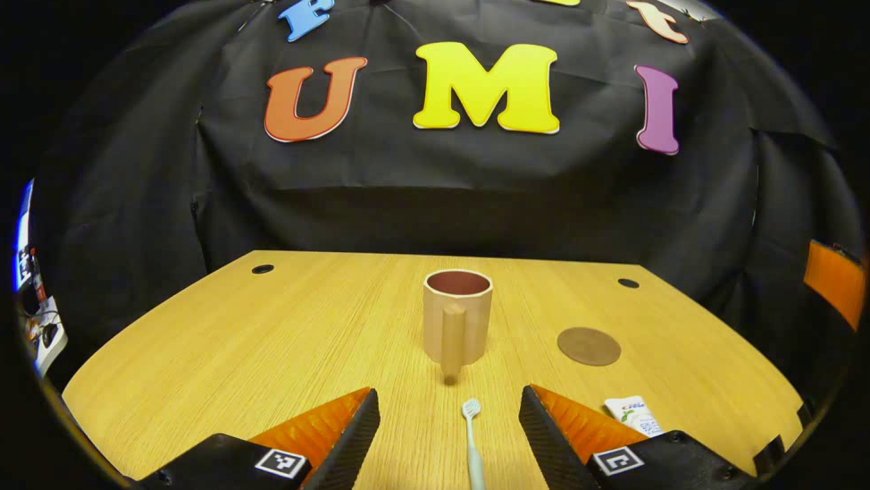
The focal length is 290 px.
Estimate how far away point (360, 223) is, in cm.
65.1
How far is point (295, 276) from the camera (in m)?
0.51
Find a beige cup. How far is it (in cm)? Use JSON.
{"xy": [456, 311], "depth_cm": 26.0}
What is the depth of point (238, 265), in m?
0.55
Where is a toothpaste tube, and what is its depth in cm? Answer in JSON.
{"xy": [627, 408], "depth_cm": 21.5}
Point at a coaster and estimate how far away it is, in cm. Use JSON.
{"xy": [587, 345], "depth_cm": 34.9}
